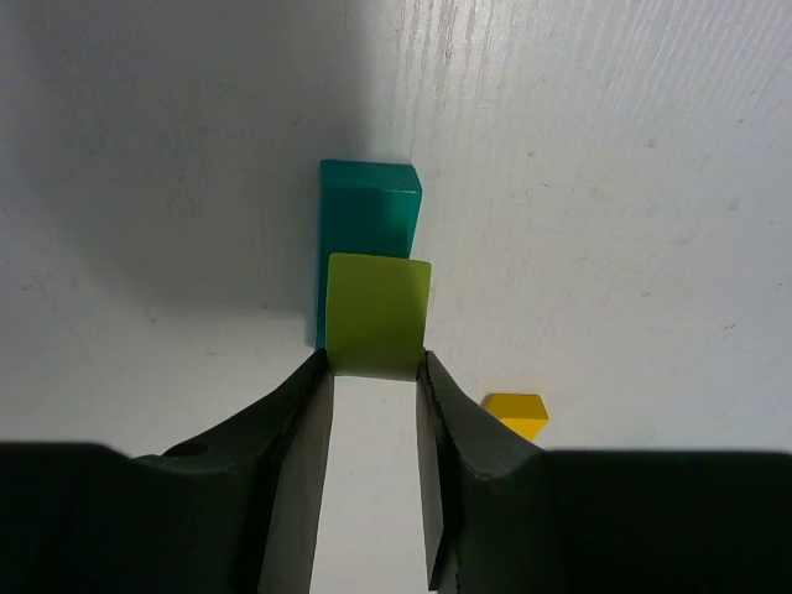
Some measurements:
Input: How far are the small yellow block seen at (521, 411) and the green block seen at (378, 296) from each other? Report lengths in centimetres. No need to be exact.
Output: About 12 centimetres
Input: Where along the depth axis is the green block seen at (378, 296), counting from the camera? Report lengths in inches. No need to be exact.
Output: About 5 inches
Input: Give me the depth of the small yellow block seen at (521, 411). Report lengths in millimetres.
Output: About 211 millimetres
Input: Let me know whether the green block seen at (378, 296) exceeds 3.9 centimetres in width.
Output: No
